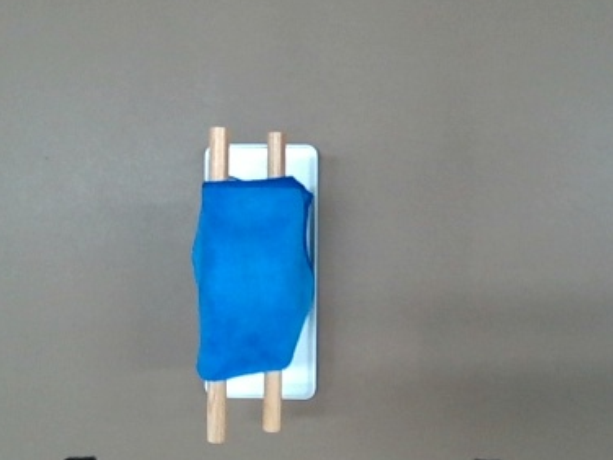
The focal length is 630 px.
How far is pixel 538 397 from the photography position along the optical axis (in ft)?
1.960

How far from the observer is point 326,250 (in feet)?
1.994

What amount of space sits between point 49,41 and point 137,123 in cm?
11.6

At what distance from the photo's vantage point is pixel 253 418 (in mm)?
610

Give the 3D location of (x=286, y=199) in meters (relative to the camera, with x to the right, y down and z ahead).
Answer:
(-0.015, -0.023, 0.488)

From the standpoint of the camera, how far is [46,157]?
2.037 feet

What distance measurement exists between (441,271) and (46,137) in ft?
1.319

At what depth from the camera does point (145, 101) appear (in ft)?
2.025

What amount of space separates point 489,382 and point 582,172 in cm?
22.1

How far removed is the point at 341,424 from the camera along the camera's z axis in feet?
1.987

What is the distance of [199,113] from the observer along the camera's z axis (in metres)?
0.615

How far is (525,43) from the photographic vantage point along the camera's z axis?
23.69 inches

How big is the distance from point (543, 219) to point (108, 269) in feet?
1.386

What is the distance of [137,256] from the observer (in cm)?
61.6

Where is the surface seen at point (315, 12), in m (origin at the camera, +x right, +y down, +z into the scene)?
(0.009, -0.206, 0.611)

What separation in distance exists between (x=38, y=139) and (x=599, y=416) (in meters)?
0.607

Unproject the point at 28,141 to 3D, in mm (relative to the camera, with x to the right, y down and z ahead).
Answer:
(-269, -85, 622)

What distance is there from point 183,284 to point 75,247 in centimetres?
11.1
